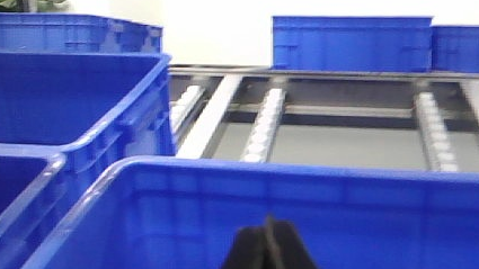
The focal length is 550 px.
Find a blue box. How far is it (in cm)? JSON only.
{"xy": [315, 43], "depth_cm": 150.5}
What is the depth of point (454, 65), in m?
1.763
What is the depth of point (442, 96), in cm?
112.9
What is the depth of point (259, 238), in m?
0.105
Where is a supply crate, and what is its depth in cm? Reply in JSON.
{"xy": [53, 32], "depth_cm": 165.4}
